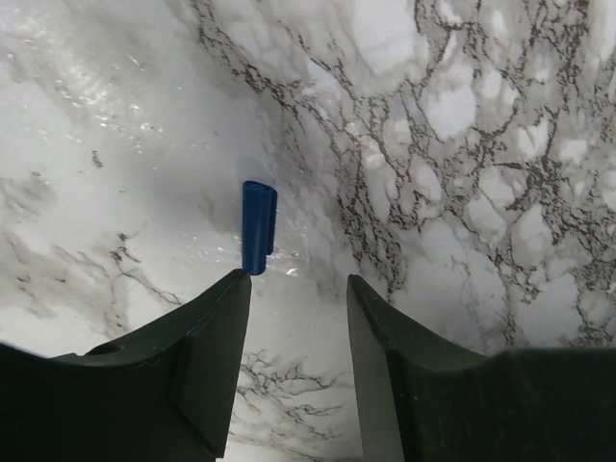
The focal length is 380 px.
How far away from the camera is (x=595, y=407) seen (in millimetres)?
31

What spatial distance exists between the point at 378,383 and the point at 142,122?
0.387 ft

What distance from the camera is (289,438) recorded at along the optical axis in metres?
0.250

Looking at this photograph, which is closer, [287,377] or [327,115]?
[327,115]

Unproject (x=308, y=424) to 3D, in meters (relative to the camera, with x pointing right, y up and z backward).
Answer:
(-0.001, -0.124, -0.246)

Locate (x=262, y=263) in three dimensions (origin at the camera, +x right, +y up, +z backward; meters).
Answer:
(-0.022, -0.013, -0.172)

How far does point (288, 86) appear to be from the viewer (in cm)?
13.8

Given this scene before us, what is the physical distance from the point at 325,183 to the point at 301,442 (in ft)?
0.617

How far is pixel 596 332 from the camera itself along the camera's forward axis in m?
0.252

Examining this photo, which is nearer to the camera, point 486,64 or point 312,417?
point 486,64

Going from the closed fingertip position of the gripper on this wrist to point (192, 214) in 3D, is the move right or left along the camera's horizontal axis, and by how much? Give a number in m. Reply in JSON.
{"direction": "left", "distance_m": 0.043}

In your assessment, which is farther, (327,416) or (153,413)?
(327,416)

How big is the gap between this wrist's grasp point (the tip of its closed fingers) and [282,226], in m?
0.030

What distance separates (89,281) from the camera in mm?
164

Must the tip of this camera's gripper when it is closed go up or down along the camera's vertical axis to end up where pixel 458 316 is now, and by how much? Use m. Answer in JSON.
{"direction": "down", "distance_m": 0.028}

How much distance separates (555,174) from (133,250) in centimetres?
19.9

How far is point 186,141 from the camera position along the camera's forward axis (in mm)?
141

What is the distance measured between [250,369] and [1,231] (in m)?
0.132

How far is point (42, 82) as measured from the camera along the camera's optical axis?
0.404 ft

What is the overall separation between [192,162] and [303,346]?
116 millimetres

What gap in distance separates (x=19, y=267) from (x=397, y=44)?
175 mm

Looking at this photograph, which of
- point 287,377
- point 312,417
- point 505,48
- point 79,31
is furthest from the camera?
point 312,417

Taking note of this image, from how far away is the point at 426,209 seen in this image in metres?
0.177

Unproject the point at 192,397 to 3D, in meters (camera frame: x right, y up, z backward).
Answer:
(-0.026, -0.035, -0.082)

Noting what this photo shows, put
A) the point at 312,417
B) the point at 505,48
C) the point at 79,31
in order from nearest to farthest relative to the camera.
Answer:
the point at 79,31, the point at 505,48, the point at 312,417

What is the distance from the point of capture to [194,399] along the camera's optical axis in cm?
8.4

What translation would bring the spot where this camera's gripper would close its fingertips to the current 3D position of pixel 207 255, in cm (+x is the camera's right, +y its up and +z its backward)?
(-4.0, 1.0, -1.9)
